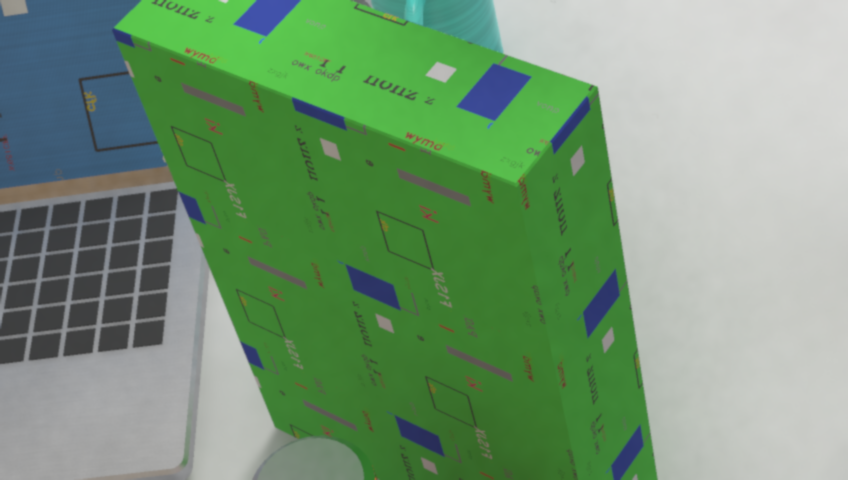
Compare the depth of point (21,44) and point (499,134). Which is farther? point (21,44)
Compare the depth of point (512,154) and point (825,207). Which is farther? point (825,207)
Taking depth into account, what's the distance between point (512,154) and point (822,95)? ~41.9 centimeters
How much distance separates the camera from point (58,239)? ~104.2 centimeters
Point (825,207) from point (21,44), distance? ~44.6 centimeters
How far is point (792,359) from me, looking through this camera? ~91.6 centimeters
